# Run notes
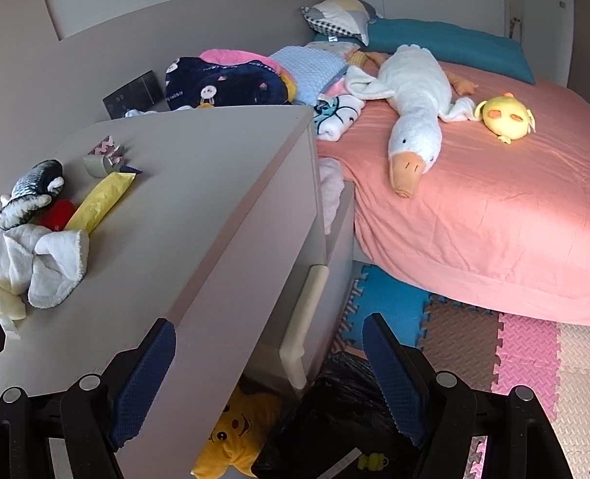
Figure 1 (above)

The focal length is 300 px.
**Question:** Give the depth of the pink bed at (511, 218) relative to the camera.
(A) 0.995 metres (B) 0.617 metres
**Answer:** B

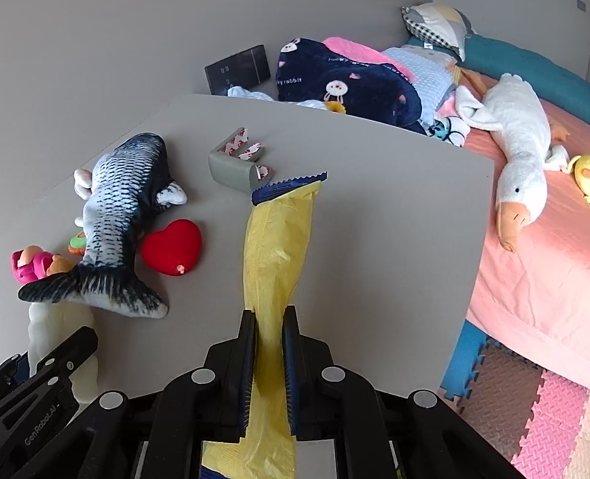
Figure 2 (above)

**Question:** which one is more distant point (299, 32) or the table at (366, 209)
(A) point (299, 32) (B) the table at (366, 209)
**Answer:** A

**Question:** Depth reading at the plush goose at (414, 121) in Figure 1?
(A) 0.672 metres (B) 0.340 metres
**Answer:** A

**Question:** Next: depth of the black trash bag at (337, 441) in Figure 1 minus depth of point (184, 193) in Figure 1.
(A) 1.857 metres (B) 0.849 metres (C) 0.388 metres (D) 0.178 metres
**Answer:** C

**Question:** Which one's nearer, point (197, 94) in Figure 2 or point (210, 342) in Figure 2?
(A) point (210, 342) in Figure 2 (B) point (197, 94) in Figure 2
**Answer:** A

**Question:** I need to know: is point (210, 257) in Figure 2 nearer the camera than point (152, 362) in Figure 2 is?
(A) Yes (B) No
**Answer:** B

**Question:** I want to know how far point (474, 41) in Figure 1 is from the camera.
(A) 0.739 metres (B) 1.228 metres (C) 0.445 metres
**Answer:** B

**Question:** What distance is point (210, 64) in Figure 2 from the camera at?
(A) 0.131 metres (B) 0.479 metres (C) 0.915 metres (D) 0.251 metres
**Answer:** B

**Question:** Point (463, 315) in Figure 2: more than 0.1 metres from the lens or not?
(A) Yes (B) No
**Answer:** A

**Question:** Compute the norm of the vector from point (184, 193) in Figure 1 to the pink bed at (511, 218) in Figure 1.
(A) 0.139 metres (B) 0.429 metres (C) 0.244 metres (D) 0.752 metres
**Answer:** D

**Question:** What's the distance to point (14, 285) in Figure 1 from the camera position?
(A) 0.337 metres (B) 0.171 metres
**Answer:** B

